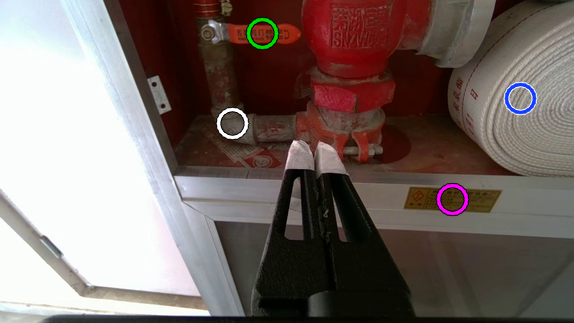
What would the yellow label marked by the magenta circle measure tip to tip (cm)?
9.2
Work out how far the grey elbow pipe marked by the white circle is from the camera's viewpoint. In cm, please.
37.0
